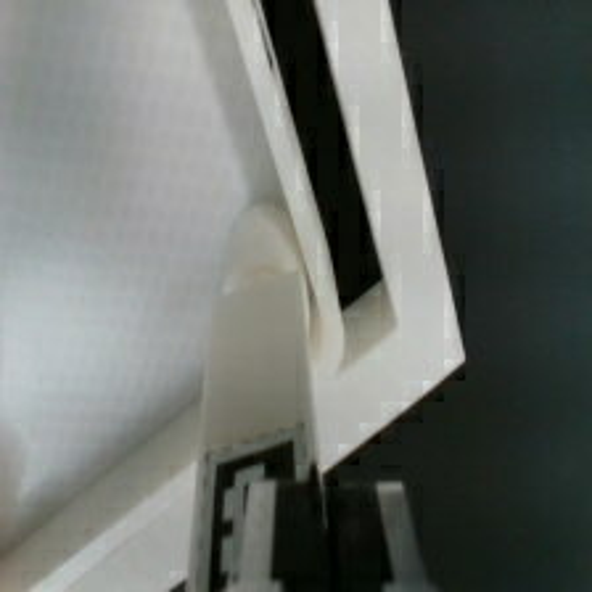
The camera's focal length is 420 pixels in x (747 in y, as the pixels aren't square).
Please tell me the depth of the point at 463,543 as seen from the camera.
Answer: Roughly 209 mm.
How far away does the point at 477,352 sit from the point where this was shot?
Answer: Roughly 188 mm.
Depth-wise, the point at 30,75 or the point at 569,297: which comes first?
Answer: The point at 30,75.
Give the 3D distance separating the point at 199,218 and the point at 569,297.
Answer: Roughly 160 mm.
